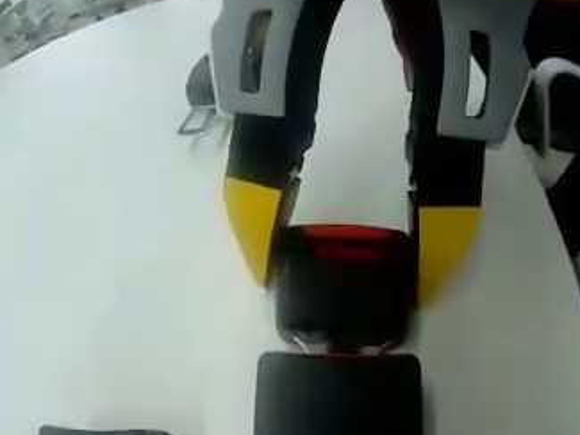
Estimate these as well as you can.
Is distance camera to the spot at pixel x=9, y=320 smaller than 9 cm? no
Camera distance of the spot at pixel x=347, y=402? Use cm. ~9.2 cm
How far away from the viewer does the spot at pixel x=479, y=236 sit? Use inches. ~6.4 in
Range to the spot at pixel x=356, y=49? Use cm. ~29.0 cm
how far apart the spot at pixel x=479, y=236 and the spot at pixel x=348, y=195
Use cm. ~6.6 cm
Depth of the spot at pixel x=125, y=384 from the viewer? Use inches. ~5.2 in
